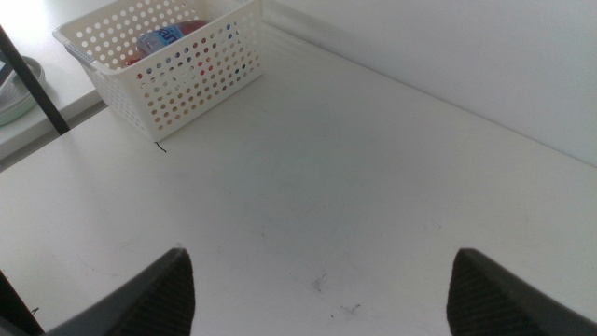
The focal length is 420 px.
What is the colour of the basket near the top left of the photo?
The basket is white.
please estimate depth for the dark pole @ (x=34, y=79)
~59.3 centimetres
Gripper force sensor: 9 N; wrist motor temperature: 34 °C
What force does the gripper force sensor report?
The gripper force sensor reports a force of 9 N.
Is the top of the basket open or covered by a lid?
Open at the top
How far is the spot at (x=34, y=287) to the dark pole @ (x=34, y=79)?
~28.5 centimetres
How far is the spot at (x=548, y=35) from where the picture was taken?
~49.7 centimetres
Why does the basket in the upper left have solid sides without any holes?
The sides of the basket are not solid, as they are perforated with many small holes.
